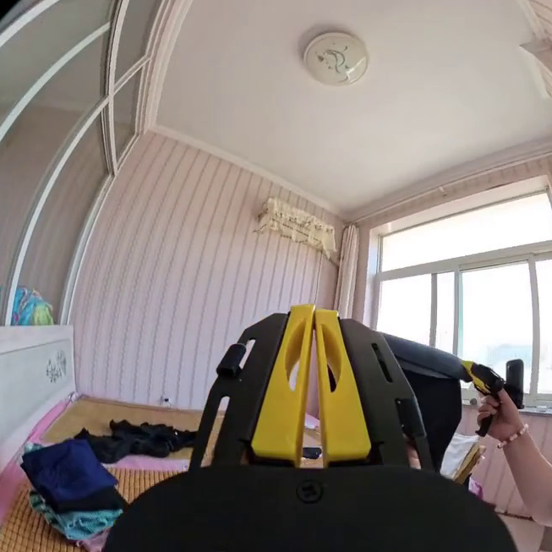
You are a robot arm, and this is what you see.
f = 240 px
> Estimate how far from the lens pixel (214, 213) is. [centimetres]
about 253.0 centimetres
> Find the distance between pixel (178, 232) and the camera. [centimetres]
about 231.0 centimetres
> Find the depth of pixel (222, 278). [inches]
about 97.5 inches
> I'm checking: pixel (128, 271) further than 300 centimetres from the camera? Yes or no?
no
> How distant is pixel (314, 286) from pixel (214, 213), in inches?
about 59.7 inches
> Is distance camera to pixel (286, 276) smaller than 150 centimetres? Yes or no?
no
